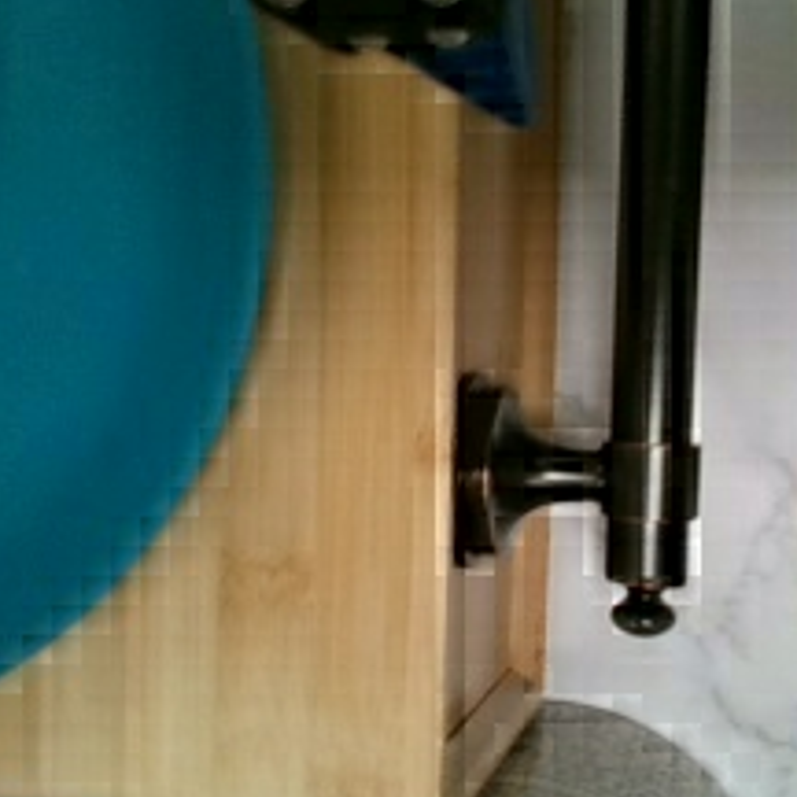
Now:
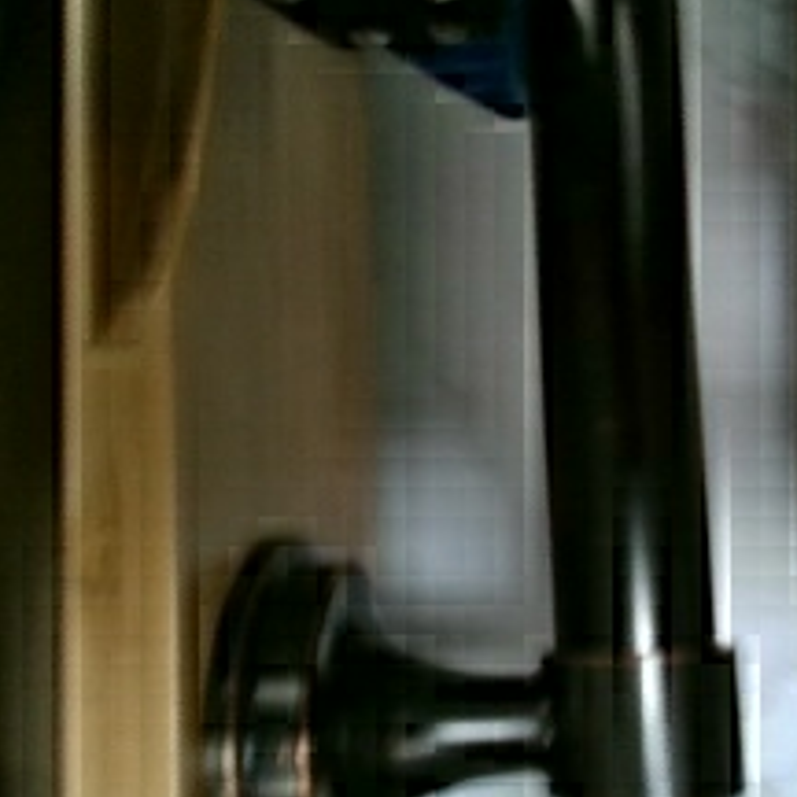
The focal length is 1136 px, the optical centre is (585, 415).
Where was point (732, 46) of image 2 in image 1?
out of view
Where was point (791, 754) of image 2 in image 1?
out of view
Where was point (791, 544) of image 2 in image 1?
out of view
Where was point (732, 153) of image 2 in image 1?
out of view
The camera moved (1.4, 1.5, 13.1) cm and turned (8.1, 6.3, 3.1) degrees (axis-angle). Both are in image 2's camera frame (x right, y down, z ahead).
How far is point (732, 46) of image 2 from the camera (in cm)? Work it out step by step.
In image 1: out of view, so can't triangulate
Depth: about 24.2 cm
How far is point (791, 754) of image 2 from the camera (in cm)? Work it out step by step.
In image 1: out of view, so can't triangulate
Depth: about 22.6 cm
